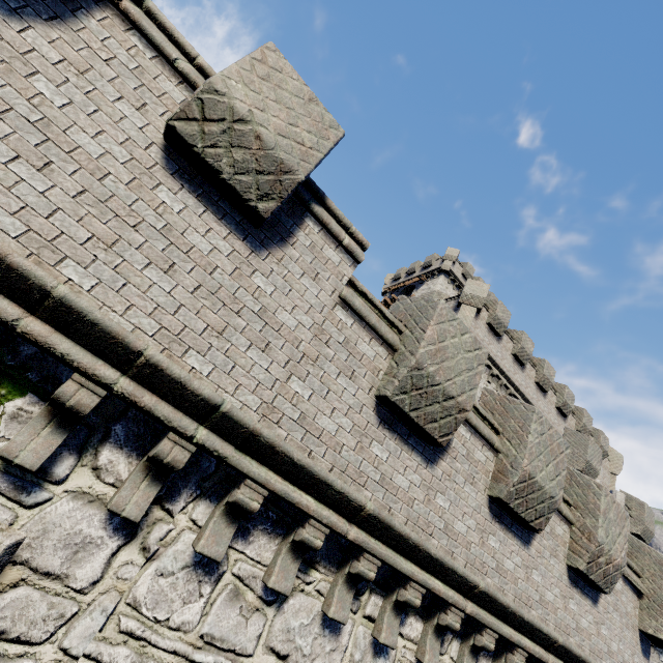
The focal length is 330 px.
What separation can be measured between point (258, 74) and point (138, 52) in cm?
129

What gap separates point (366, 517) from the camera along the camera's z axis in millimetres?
4336

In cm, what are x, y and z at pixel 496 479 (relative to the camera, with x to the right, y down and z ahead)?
(288, 257, 578)

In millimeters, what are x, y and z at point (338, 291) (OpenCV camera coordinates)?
(94, -555, 4613)

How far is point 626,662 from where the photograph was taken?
7.51 metres

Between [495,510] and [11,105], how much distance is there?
8183mm

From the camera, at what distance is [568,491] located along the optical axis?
7.53m

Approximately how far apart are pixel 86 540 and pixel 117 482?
0.52m

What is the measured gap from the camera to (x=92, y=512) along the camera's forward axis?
3184 millimetres

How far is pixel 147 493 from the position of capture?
333cm

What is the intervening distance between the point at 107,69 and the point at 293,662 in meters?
6.98

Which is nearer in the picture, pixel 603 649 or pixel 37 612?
pixel 37 612

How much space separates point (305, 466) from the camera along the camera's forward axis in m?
3.91

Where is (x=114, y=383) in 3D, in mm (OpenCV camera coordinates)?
(-2020, 487, 3086)

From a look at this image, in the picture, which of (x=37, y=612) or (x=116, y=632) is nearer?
(x=37, y=612)

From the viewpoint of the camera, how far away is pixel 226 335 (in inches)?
144

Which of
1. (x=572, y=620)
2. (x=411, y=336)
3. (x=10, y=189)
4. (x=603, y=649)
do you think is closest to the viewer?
(x=10, y=189)

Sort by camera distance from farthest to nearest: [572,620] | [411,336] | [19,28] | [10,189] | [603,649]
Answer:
1. [603,649]
2. [572,620]
3. [411,336]
4. [19,28]
5. [10,189]

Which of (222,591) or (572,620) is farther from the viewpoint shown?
(572,620)

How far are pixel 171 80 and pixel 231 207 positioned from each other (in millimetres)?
1544

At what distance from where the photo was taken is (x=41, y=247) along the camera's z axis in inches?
114

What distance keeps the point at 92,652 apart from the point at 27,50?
18.3 ft

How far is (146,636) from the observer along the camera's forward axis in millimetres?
3283
